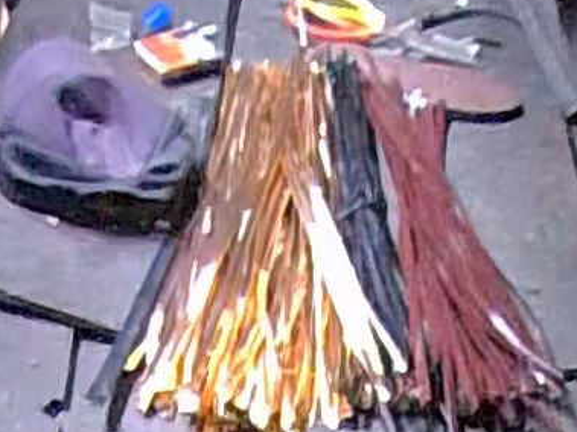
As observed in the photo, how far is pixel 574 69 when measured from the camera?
1.112 metres

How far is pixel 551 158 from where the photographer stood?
1038mm

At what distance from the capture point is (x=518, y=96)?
1.119 m

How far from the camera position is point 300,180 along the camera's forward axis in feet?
3.145

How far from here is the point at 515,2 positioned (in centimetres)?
121.3

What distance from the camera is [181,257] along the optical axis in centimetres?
86.3

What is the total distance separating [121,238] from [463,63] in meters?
0.493

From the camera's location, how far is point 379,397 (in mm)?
743

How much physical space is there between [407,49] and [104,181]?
0.458 m

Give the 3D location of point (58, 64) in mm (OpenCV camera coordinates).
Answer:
(-215, -139, 981)

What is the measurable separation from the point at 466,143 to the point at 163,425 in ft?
1.603

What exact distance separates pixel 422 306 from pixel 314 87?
0.347 m

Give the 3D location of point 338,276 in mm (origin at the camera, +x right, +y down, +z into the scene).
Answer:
(40, 49, 835)

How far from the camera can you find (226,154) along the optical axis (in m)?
0.984

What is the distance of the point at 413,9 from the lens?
130.6 centimetres

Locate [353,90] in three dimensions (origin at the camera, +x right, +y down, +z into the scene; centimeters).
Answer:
(6.9, -13.1, 112.6)

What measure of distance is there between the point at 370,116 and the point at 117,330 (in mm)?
417
